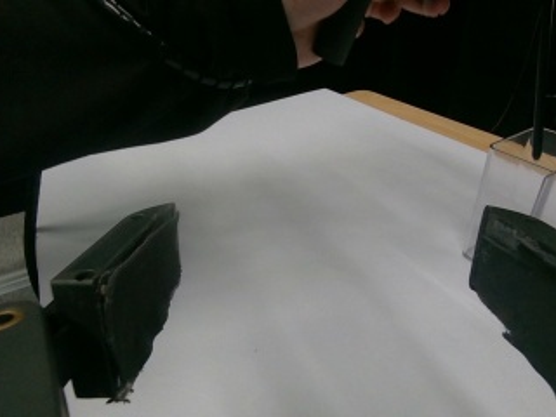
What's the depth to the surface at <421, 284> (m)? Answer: That's 0.295 metres.
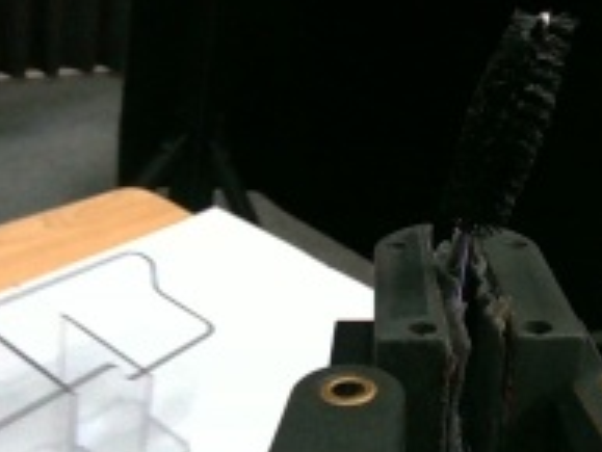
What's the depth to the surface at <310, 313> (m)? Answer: That's 0.515 metres.
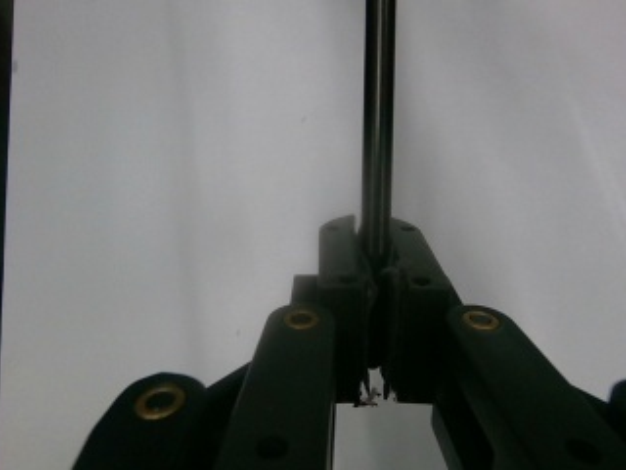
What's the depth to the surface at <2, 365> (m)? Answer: That's 0.160 metres.
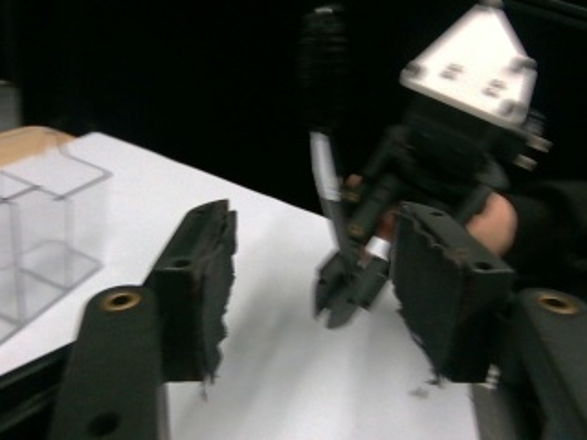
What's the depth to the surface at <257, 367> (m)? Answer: That's 0.286 metres.
